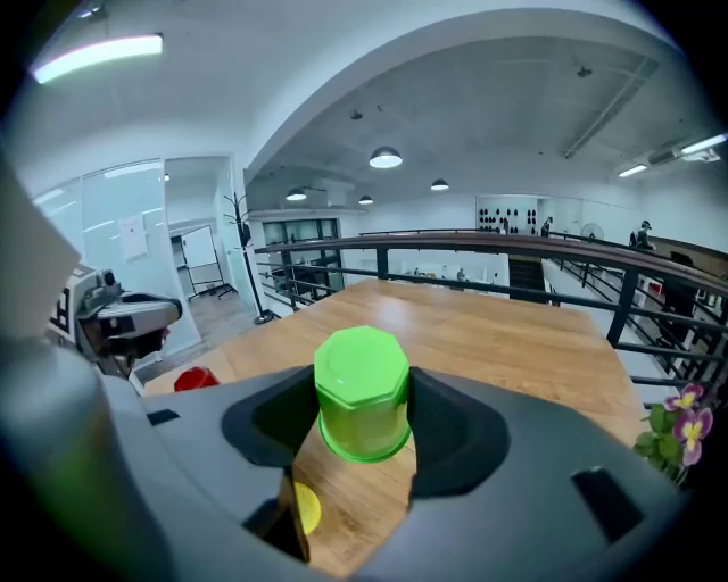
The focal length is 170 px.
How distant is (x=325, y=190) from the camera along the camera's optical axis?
4674mm

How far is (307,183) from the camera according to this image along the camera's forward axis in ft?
16.306

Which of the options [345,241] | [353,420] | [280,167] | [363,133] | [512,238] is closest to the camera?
[353,420]

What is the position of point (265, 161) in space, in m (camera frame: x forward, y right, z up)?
(1.750, -1.287, 1.608)

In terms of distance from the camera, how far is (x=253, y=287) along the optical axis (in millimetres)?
2084

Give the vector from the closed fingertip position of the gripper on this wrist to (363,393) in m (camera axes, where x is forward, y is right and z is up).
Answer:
(-0.039, 0.006, 0.006)

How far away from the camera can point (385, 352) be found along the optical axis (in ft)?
0.283

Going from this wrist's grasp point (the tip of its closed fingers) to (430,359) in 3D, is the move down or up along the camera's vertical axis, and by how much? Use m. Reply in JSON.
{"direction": "down", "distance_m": 0.103}

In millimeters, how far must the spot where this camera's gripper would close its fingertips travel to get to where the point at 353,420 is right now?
39

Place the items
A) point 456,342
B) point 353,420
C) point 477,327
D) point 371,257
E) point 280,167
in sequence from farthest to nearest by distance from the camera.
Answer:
point 371,257 → point 280,167 → point 477,327 → point 456,342 → point 353,420

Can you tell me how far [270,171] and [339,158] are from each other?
2063 mm

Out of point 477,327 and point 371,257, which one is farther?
point 371,257

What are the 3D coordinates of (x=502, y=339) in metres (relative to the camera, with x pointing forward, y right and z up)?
(0.354, 0.340, -0.131)

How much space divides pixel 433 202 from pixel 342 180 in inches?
129.47

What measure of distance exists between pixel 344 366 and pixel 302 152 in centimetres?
524.2

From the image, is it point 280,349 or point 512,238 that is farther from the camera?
point 512,238

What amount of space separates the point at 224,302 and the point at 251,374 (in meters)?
3.806

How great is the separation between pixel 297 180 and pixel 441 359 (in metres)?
6.210

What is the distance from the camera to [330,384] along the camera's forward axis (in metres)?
0.071

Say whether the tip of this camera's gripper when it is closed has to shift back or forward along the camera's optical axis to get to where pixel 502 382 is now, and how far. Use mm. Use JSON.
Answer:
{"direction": "forward", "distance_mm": 140}

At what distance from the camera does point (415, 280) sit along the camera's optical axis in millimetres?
900

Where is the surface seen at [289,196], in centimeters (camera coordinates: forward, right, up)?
(391.9, -195.1, 232.5)

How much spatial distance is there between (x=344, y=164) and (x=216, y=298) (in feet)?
16.926

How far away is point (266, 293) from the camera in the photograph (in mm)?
2553

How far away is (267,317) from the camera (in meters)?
2.205

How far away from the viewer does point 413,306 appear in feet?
1.899
